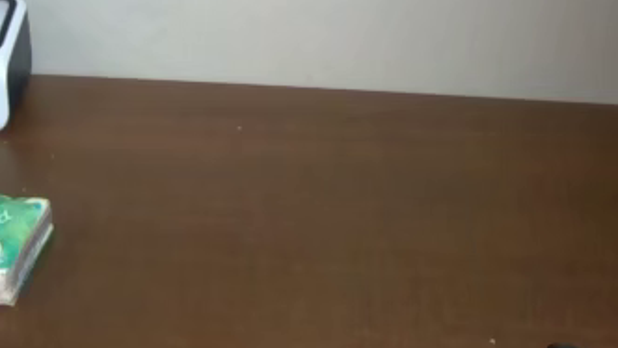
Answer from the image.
Which one's further back, the surface at column 538, row 49 or the surface at column 462, row 149? the surface at column 538, row 49
what is distance of the surface at column 36, row 337 to the camera
Round it. approx. 12 inches
Which is closer to the camera if you compare the surface at column 194, row 332 and the surface at column 436, row 276? the surface at column 194, row 332
